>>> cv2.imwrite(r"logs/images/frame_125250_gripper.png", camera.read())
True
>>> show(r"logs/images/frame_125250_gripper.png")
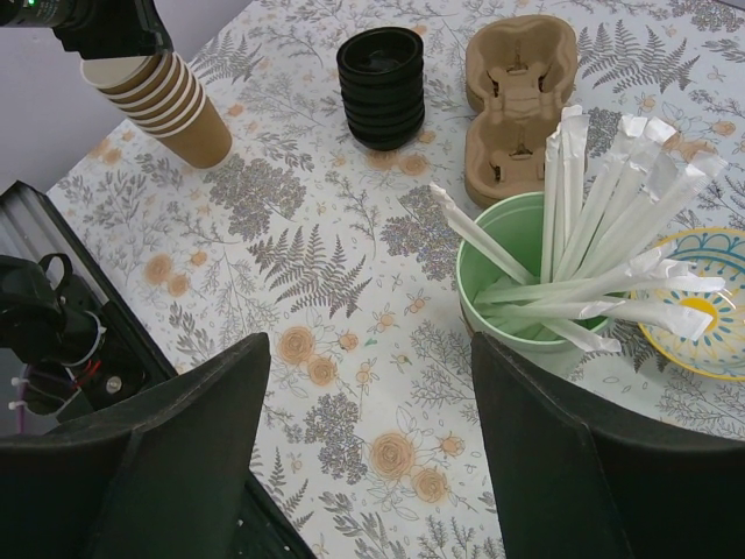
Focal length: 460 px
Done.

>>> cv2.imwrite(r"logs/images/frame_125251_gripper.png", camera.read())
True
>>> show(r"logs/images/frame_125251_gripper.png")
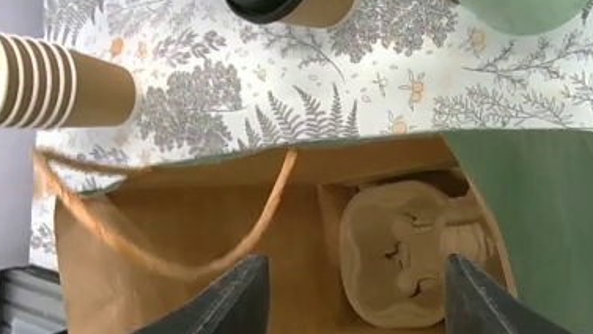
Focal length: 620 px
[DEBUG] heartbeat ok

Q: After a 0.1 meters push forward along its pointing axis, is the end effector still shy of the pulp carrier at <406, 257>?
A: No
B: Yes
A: B: Yes
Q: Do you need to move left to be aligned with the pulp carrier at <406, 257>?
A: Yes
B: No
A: B: No
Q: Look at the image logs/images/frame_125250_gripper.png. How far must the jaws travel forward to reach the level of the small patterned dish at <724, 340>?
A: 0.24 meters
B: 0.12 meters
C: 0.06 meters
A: B: 0.12 meters
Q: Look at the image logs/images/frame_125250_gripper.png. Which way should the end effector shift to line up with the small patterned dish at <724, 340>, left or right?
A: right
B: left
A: A: right
